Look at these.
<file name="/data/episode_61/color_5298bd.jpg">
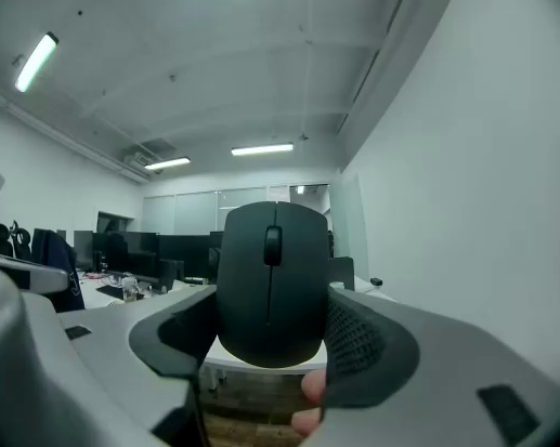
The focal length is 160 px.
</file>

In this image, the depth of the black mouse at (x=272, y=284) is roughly 0.09 m.
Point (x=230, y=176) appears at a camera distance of 4.30 m.
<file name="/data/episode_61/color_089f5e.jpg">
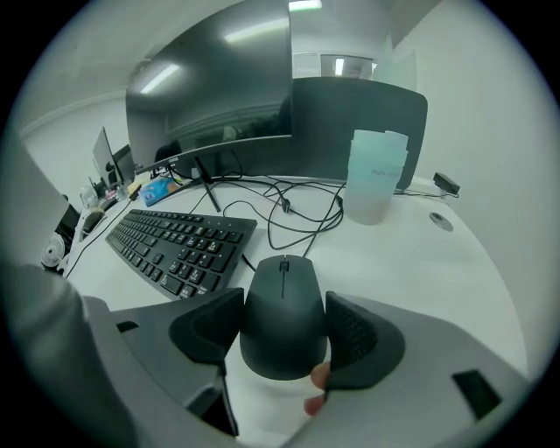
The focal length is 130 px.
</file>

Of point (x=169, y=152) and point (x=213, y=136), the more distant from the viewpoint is point (x=169, y=152).
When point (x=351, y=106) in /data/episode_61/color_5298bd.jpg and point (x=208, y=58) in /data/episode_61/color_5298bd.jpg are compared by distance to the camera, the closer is point (x=208, y=58) in /data/episode_61/color_5298bd.jpg.
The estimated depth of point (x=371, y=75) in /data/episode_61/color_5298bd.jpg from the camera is 2.07 m.
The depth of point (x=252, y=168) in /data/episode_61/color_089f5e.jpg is 0.35 m.
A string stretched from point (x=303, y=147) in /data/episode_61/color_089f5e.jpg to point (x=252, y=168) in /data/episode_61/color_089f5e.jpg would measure 0.15 m.
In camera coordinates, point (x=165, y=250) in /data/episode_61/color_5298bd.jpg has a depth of 1.50 m.
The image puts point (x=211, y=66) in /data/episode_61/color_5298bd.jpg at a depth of 1.92 m.
